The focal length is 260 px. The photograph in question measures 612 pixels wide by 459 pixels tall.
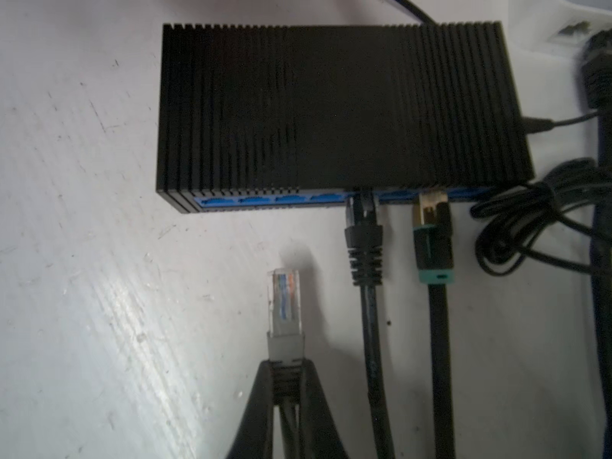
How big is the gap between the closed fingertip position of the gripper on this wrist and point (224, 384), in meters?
0.028

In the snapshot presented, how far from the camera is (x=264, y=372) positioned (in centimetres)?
8.4

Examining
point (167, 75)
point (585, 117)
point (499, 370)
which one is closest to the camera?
point (167, 75)

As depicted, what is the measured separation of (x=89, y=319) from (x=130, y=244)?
0.032m

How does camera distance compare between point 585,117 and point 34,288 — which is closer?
point 34,288

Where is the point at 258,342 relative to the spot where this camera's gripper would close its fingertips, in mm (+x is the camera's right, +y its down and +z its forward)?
(-12, -5, 13)

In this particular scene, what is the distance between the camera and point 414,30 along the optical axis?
4.32 inches

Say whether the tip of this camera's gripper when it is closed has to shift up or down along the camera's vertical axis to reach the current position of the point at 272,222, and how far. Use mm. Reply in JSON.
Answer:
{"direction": "up", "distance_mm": 52}

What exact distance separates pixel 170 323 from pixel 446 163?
12.5cm

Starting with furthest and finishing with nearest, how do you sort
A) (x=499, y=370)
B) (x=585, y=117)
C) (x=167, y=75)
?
1. (x=585, y=117)
2. (x=499, y=370)
3. (x=167, y=75)

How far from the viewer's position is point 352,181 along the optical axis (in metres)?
0.096

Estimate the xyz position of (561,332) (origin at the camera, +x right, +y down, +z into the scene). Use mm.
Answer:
(112, 43, 124)

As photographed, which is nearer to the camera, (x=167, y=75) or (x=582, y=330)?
(x=167, y=75)

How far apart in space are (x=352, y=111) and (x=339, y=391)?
10.5 centimetres

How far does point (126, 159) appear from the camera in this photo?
0.370 ft

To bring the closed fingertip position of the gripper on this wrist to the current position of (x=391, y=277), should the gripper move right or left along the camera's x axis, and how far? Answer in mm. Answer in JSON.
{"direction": "right", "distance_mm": 46}

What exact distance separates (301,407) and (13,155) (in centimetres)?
15.8

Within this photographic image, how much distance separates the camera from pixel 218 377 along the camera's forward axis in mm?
103

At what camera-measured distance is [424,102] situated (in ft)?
0.345

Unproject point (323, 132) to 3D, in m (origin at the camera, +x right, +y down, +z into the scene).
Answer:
(0.006, -0.034, 0.098)

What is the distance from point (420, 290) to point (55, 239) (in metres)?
0.162

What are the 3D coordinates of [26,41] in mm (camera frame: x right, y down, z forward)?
(-139, -87, 116)

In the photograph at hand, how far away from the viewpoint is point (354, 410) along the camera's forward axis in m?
0.108

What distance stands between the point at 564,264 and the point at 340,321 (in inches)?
4.13

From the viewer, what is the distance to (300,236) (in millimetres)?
117

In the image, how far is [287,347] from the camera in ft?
0.297

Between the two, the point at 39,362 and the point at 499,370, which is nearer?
the point at 39,362
